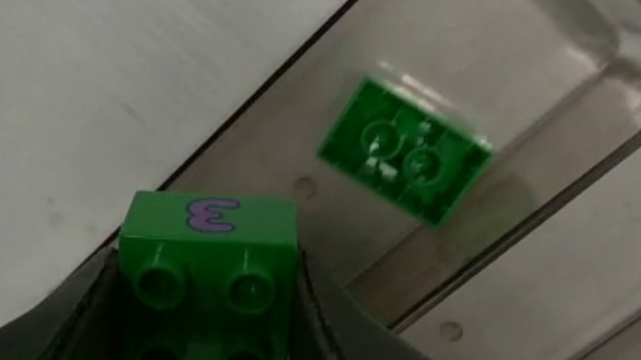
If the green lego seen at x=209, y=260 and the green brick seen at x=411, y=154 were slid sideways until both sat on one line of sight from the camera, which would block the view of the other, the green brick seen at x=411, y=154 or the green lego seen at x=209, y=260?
The green lego

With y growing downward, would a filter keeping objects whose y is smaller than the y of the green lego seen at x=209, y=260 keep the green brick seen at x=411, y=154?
Yes

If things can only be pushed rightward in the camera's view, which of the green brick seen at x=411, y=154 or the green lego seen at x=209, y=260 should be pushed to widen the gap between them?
The green brick

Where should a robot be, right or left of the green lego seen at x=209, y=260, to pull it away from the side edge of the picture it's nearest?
Right

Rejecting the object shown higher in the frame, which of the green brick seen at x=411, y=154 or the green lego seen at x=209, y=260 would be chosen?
The green lego

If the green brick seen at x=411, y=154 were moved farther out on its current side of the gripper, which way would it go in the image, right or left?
Right

